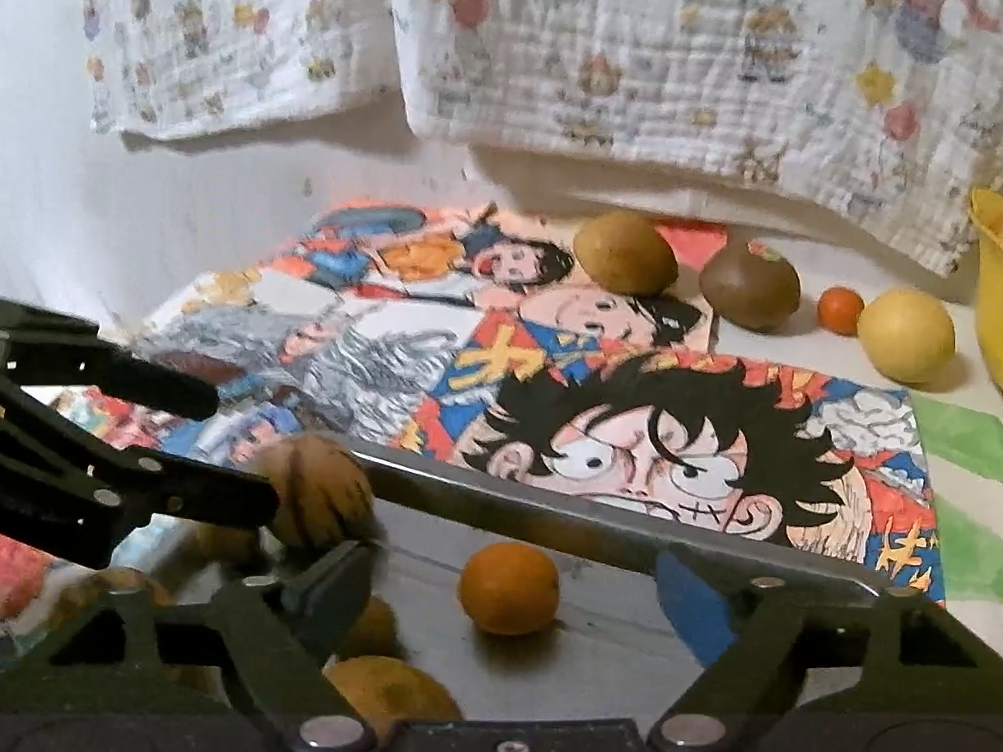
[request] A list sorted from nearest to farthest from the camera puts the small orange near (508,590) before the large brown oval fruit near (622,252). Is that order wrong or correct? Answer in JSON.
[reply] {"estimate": "correct"}
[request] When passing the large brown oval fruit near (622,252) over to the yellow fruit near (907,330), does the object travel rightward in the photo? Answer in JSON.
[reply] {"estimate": "yes"}
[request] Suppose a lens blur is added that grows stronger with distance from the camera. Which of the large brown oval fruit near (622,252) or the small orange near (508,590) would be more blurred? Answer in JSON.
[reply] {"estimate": "the large brown oval fruit"}
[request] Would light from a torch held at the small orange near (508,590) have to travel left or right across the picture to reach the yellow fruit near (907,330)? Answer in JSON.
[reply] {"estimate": "right"}
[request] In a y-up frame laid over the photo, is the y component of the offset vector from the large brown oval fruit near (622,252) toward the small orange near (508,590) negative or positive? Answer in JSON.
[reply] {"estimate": "negative"}
